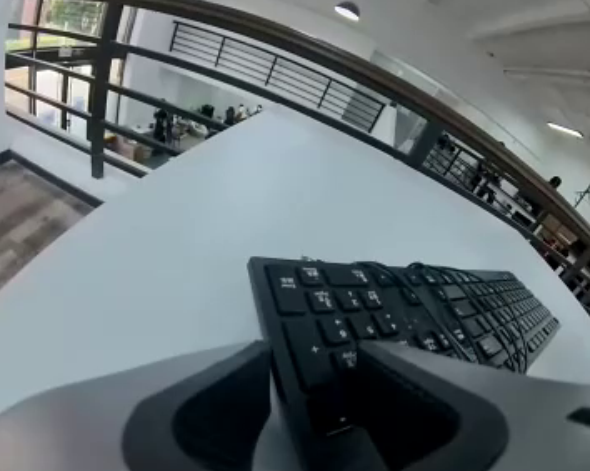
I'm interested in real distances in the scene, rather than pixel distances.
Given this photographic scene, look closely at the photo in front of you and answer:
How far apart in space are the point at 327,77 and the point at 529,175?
4.38 meters

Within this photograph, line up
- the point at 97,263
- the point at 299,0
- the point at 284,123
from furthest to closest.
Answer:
1. the point at 299,0
2. the point at 284,123
3. the point at 97,263

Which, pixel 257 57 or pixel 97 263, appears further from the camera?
pixel 257 57

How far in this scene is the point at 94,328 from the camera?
88mm

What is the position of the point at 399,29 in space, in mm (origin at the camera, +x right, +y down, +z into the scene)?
(1846, -3788, 3567)

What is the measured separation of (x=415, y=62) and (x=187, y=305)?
5602mm

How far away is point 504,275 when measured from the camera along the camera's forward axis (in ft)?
0.92

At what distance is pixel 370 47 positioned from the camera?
12.836ft

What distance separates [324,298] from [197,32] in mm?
5920

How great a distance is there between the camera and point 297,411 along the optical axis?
0.08 meters

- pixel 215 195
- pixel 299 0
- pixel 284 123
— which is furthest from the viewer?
pixel 299 0

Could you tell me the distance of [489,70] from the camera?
11.928ft

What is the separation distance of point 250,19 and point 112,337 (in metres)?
0.82

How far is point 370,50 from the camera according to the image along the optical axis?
12.957 feet

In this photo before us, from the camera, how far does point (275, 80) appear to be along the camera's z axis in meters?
4.54

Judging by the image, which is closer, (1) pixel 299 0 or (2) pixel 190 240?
(2) pixel 190 240

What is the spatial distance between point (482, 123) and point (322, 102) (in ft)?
11.87

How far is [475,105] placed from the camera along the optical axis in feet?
13.73

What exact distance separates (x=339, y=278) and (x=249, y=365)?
8.1cm

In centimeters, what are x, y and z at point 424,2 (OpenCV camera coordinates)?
(220.3, -412.2, 309.6)

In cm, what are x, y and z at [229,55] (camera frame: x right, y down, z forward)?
(-135.3, -352.8, 428.1)

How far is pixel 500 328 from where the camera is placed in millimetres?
165
